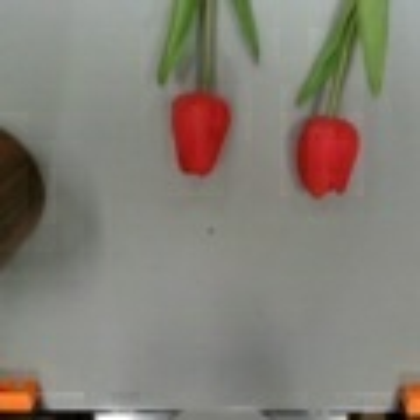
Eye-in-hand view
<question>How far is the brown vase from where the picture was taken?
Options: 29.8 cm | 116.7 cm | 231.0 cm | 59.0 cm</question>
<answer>29.8 cm</answer>
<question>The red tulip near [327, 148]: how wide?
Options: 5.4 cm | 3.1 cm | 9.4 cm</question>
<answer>3.1 cm</answer>
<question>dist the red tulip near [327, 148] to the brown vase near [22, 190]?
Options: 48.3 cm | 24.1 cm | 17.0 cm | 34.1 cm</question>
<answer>17.0 cm</answer>
